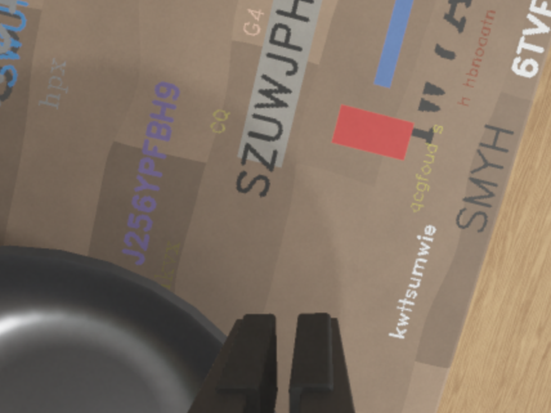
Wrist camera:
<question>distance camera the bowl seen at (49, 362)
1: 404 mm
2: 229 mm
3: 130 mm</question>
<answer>2</answer>
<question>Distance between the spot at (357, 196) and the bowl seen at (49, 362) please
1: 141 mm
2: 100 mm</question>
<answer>1</answer>
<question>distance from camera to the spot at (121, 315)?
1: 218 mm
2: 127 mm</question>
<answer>1</answer>
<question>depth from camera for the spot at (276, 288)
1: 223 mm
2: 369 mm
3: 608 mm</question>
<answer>1</answer>
